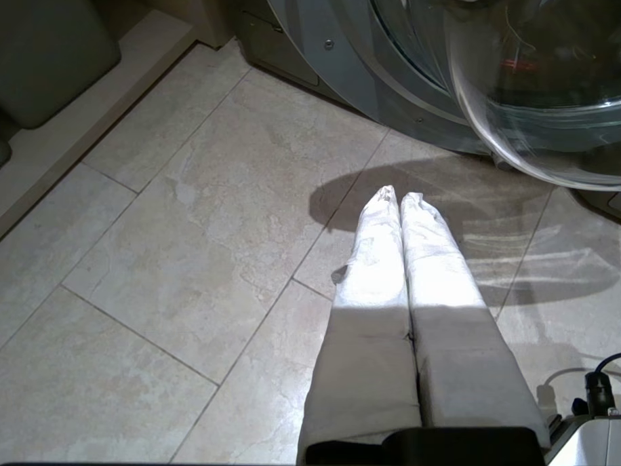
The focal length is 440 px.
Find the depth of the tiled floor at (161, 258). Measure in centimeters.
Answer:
Depth: 86.3 centimeters.
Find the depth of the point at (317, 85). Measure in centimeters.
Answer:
Depth: 95.2 centimeters.
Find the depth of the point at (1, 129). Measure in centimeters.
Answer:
Depth: 94.1 centimeters.
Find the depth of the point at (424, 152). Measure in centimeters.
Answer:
Depth: 90.0 centimeters.
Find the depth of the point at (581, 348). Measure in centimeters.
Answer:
Depth: 70.7 centimeters.
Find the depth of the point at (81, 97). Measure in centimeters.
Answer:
Depth: 97.0 centimeters.
